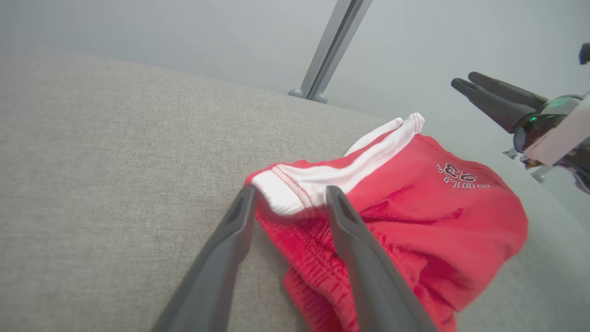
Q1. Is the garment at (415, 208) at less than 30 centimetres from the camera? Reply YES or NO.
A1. YES

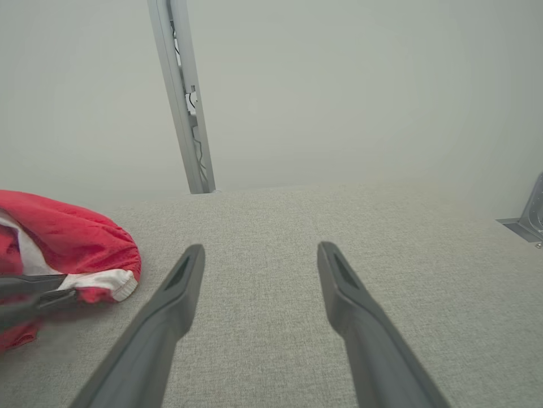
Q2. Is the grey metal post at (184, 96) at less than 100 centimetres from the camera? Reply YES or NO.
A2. YES

